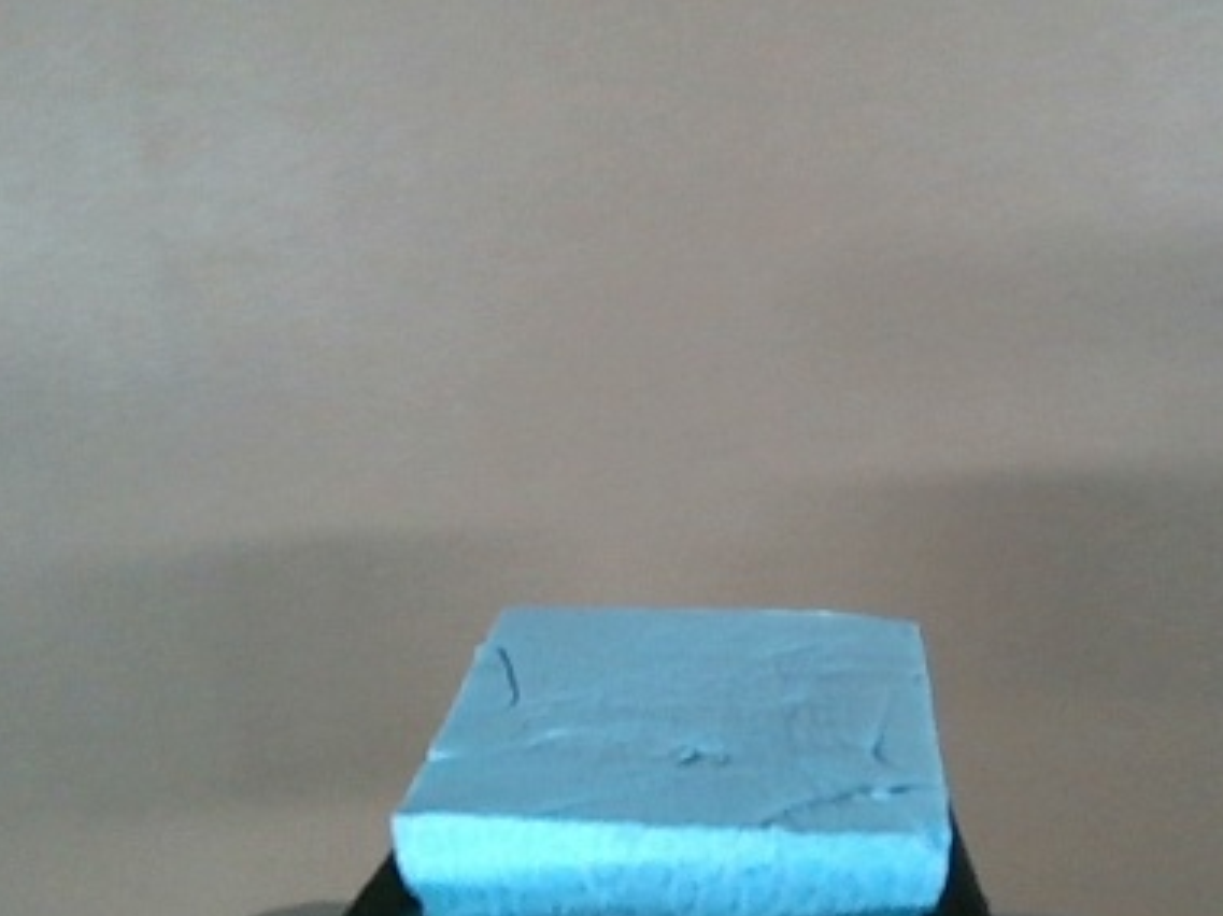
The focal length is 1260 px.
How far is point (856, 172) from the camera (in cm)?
32.9
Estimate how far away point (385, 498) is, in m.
0.34
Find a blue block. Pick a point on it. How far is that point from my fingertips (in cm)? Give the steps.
Where the fingertips would meet: pixel (689, 896), depth ≈ 16.4 cm
Blue block: pixel (676, 820), depth ≈ 11.5 cm
Ahead = object depth − fingertip depth = 11.5 − 16.4 = -4.9 cm
Right of the fingertips ≈ 0.2 cm
Down from the fingertips ≈ -2.6 cm
Total distance = √(ahead² + right² + down²) = √((-4.9)² + 0.2² + (-2.6)²) = 5.6 cm
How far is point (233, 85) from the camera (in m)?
0.32
